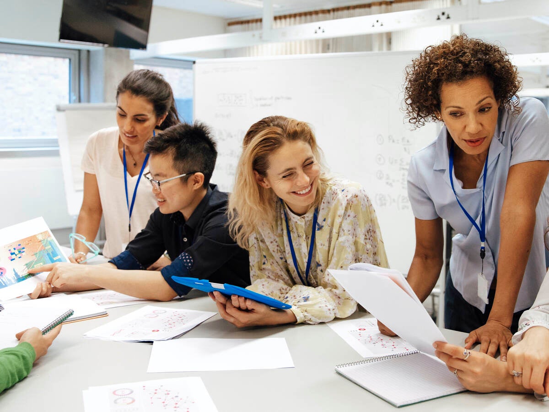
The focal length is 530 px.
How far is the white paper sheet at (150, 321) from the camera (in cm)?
150.1
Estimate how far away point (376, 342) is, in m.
1.39
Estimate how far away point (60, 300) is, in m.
1.65
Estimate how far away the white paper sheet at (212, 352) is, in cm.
128.7
